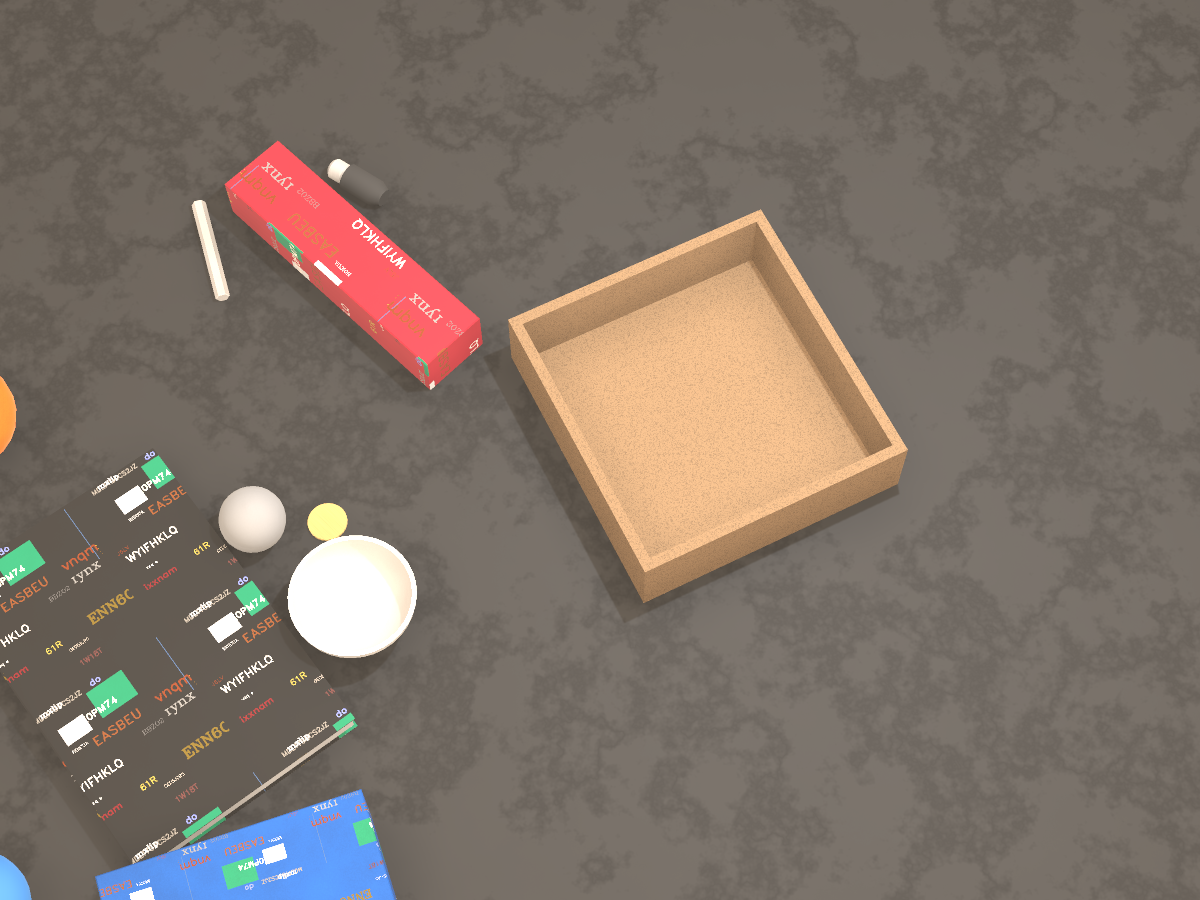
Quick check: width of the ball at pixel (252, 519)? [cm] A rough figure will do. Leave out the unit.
4
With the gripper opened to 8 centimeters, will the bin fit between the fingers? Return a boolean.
false
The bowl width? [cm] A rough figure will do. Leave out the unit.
8
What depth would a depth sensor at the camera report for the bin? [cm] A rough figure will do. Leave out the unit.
145
